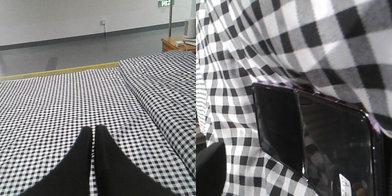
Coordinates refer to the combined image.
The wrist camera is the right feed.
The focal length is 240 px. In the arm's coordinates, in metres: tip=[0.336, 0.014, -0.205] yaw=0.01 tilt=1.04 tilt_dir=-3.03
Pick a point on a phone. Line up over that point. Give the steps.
Phone: at (339, 160)
Spot straight below the gripper: (342, 145)
Offset right in the image ≈ 0.001 m
Offset up in the image ≈ -0.009 m
Image right, in the arm's axes = (cos(yaw), sin(yaw)) = (cos(0.01), sin(0.01)) = (1.000, 0.010)
Image up, in the arm's axes = (-sin(yaw), cos(yaw)) = (-0.010, 1.000)
Move = offset right × image right + offset up × image up = 0.001 × (1.000, 0.010) + (-0.009) × (-0.010, 1.000) = (0.001, -0.009) m
Target = tip + move = (0.336, 0.014) + (0.001, -0.009) = (0.337, 0.005) m
Distance to move = √(0.001² + (-0.009)²) = 0.009 m
Lined up before moving (within 0.02 m)? 0.009 < 0.02, so yes
